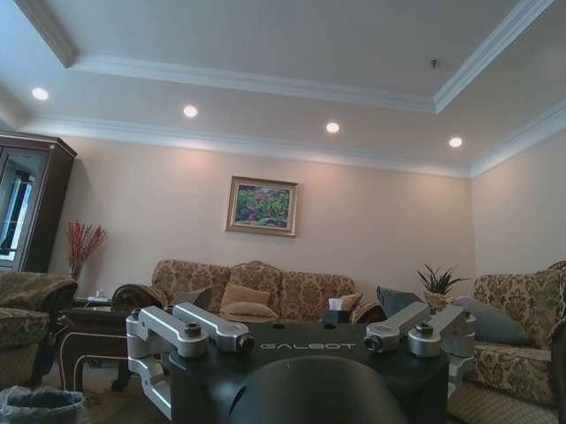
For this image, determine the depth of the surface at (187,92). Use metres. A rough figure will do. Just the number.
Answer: 3.3
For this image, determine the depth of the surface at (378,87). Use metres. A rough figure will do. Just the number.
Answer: 3.2
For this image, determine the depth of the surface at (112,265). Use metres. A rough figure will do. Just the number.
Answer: 3.7
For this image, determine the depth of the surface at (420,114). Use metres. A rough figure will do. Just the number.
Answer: 3.4
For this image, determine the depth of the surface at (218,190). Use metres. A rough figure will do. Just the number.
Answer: 4.0
